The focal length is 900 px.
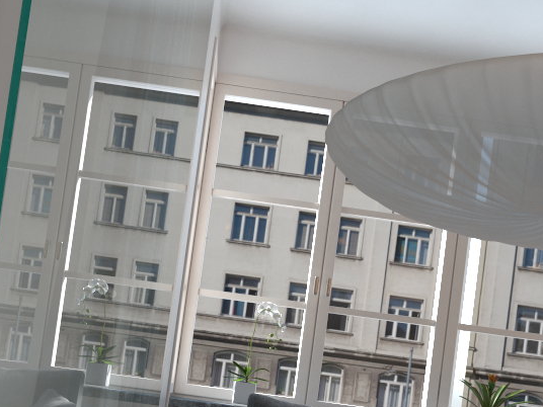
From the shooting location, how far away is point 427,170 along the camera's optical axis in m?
2.21

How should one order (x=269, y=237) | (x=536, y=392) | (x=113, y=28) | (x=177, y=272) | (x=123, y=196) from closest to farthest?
(x=113, y=28), (x=123, y=196), (x=177, y=272), (x=536, y=392), (x=269, y=237)

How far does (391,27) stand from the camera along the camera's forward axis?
4.70m

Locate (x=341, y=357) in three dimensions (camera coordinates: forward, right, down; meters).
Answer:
(58.69, 4.68, 10.18)

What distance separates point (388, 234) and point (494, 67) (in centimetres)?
5837

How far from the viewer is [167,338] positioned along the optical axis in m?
3.63

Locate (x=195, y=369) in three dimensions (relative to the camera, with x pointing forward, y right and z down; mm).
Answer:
(61094, -5298, 11405)

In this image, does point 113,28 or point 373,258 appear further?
point 373,258

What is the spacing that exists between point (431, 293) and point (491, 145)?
5707 cm

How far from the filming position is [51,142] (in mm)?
1041

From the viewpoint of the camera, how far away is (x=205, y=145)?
186 inches

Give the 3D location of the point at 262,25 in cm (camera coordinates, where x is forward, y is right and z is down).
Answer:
(488, -5, -91)

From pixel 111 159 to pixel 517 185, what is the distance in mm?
1026

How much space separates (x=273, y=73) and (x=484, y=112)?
3037 millimetres

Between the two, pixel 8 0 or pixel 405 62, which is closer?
pixel 8 0

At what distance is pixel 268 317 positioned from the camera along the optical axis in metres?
60.8

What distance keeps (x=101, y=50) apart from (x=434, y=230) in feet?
192

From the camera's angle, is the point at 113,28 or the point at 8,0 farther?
the point at 8,0

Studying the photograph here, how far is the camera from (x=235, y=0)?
4.62 metres

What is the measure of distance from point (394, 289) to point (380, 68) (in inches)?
2154

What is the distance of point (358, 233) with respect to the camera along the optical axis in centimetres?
6041

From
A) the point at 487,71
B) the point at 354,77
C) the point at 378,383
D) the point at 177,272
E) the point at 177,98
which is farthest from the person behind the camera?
the point at 378,383

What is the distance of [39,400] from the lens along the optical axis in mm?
1122
